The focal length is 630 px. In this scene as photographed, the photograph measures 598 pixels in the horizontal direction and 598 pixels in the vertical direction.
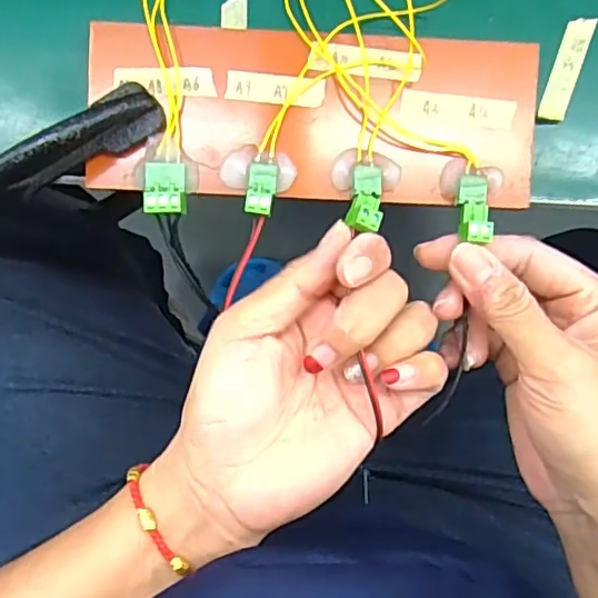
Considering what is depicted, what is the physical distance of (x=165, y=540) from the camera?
0.262 m

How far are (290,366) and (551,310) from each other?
12.1cm

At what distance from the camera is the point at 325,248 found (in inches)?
10.57

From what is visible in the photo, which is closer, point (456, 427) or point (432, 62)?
point (432, 62)

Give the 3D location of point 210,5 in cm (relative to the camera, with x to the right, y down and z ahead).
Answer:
(-4.1, -13.7, 29.4)

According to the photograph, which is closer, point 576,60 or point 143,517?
point 143,517

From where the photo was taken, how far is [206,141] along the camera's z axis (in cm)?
27.9

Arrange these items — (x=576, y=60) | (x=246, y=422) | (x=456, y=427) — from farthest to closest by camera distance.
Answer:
(x=456, y=427), (x=576, y=60), (x=246, y=422)

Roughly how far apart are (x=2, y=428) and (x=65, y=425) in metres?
0.041

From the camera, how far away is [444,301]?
0.280 meters

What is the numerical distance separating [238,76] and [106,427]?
27.9 cm

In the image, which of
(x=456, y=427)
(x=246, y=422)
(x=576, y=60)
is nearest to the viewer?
(x=246, y=422)

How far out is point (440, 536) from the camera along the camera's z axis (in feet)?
1.311

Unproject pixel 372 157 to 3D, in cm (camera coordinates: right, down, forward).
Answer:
(3.2, -6.2, 27.8)

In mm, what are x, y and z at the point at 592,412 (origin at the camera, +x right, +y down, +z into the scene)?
(116, 45, 250)

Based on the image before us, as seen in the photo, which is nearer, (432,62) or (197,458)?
(197,458)

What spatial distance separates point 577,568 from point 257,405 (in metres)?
0.173

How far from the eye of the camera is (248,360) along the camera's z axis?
0.855ft

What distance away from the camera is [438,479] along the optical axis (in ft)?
1.499

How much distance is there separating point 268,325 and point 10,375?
24.7 centimetres

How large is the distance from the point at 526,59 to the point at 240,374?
0.613 ft

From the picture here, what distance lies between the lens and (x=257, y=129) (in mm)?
280

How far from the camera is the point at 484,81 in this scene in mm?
287
